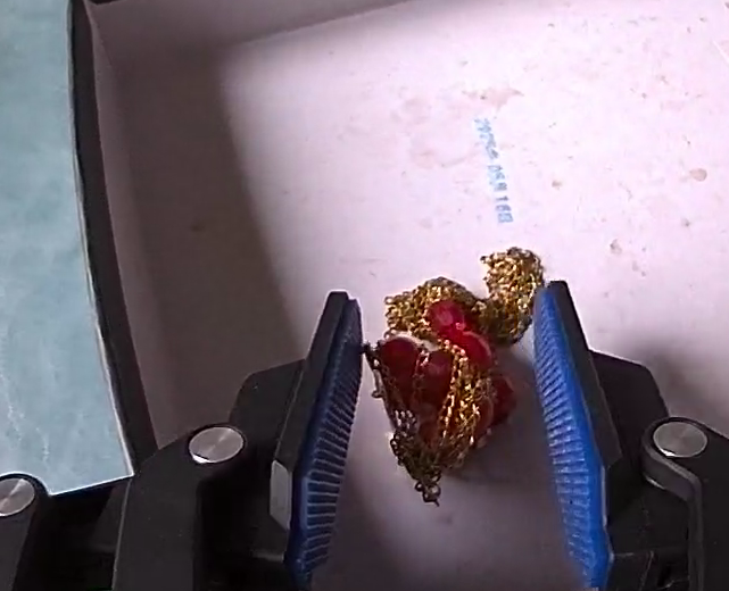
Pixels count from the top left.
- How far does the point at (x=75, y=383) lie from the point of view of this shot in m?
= 0.147
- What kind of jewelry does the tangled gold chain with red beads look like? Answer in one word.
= Necklace
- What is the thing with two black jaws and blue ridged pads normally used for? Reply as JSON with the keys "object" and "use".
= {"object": "gripper", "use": "grasping and picking up objects"}
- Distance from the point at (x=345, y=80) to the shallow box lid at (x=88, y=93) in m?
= 0.071
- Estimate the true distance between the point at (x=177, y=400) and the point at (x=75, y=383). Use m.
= 0.026
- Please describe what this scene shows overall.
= A black gripper with blue ridged pads is open around a tangled heap of gold chain and red beads. The heap sits in a shallow box with a pale, slightly stained inside and some faint blue printing. A light blue-green surface shows on the left, outside the box.
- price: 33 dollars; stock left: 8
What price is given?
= The price given is 33 dollars.
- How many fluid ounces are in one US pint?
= 16 fluid ounces
